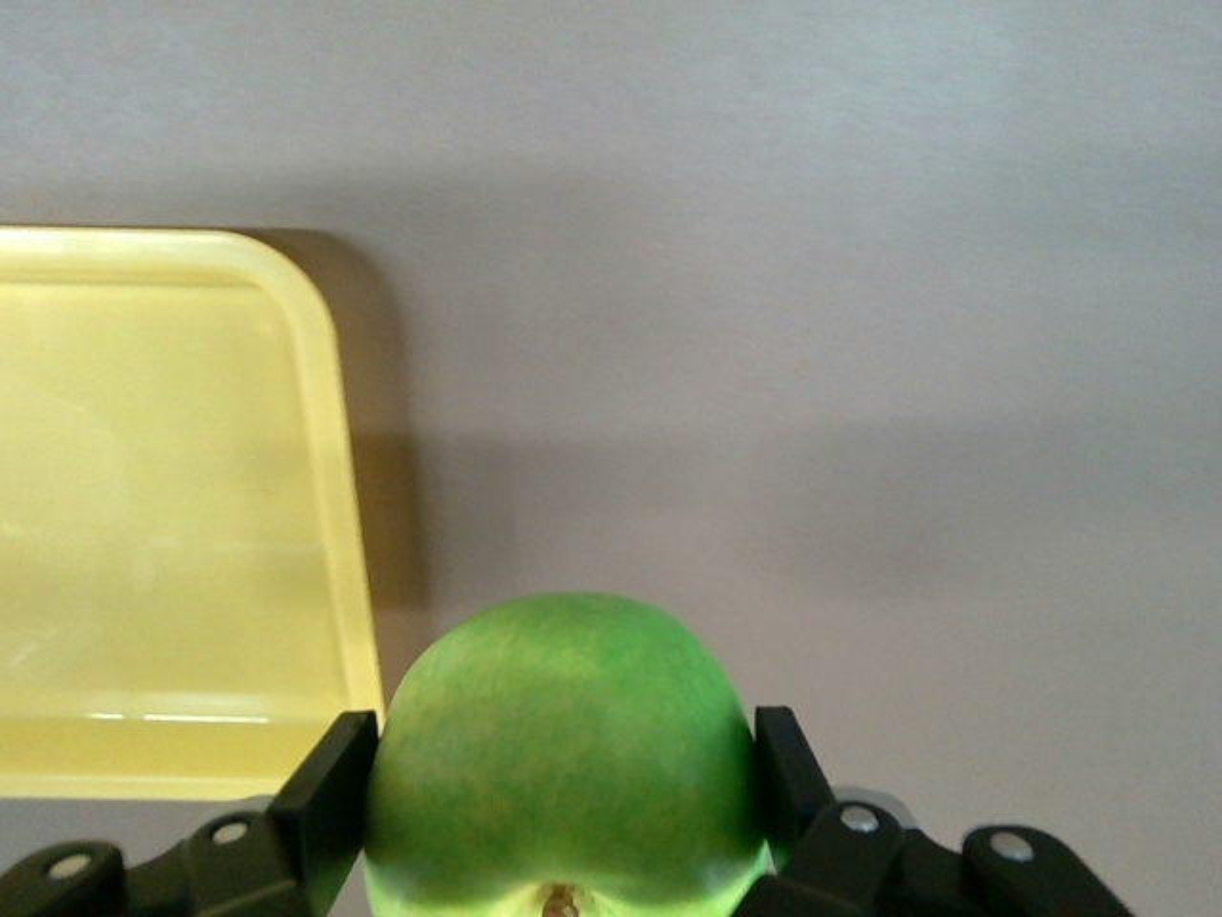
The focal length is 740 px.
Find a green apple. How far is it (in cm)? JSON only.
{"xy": [562, 765], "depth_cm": 13.0}
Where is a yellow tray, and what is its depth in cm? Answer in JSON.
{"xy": [188, 635], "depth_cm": 35.2}
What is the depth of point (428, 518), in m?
0.327
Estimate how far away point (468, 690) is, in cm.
13.7
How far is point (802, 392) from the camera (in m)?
0.301
